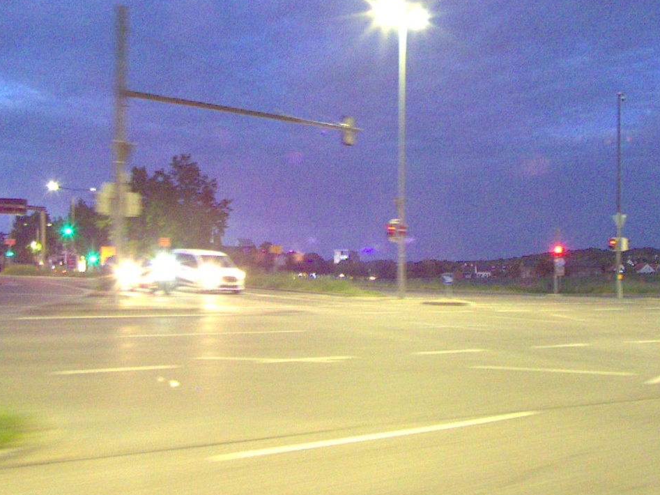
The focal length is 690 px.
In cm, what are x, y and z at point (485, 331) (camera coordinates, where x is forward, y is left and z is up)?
(1559, -338, -179)

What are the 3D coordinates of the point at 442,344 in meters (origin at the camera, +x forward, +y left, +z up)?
(12.81, -2.03, -1.71)

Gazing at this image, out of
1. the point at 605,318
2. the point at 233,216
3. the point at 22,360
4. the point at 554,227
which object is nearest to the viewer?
the point at 22,360

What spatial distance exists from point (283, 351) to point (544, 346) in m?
5.22

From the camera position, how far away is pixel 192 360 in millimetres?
9574

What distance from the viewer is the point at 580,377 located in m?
9.59

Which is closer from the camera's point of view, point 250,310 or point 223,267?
point 250,310

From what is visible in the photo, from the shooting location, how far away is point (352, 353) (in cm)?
1119

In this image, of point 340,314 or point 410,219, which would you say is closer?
point 340,314

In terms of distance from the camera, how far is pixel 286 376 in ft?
27.9

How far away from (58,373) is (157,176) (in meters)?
70.2

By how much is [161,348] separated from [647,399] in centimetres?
672

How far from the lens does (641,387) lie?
8966 mm

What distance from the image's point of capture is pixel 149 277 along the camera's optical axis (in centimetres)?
2774

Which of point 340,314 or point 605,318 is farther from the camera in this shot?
point 605,318

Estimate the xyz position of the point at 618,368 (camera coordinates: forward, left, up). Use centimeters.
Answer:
(1067, -423, -173)

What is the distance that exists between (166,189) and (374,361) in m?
54.2

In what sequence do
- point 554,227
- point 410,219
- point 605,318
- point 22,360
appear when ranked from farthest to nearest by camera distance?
point 554,227, point 410,219, point 605,318, point 22,360

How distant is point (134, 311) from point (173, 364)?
8.09 m

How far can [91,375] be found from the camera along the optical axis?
8.04 m

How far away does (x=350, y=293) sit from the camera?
2927cm

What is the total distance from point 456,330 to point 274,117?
9.38m

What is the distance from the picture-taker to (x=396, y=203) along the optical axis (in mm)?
28171
